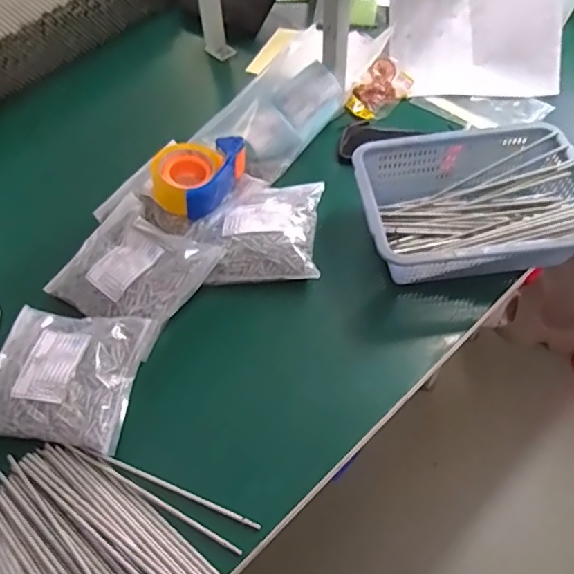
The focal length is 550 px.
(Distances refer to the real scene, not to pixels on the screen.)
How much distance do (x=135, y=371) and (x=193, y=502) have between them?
0.620 feet

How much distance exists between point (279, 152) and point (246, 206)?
0.148 meters

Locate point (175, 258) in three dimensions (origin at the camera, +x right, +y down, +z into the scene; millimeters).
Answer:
(-155, -38, 767)

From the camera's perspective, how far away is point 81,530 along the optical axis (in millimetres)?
587

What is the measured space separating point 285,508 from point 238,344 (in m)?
0.233

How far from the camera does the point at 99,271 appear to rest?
0.767 m

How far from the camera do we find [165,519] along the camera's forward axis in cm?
60.2

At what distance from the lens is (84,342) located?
69.7 centimetres

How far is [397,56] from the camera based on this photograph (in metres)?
1.027

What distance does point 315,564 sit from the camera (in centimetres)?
124.4

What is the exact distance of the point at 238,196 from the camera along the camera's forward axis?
86.0 cm

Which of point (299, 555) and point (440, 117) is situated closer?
point (440, 117)

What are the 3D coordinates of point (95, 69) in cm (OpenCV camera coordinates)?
(-38.1, -43.1, 112.3)

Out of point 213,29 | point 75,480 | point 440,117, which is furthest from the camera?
point 213,29

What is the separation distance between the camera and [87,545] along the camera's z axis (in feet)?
1.888

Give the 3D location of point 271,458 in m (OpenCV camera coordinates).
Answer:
(-0.018, 0.203, 0.642)

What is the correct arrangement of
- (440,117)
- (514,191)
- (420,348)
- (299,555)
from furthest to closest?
(299,555) > (440,117) > (514,191) > (420,348)

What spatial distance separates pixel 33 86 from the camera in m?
1.073

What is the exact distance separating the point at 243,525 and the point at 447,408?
2.981 ft

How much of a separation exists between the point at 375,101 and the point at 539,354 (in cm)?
82.7

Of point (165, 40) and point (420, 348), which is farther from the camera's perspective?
point (165, 40)

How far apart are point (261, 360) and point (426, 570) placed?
0.778 metres

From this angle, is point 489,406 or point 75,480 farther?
point 489,406
